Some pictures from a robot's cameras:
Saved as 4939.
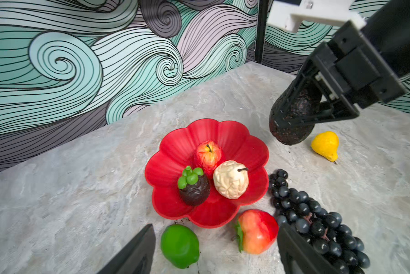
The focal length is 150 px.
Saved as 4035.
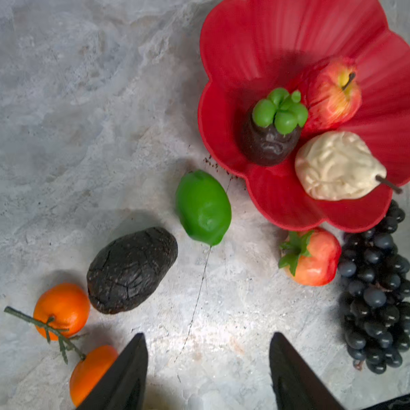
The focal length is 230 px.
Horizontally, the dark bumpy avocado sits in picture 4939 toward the right.
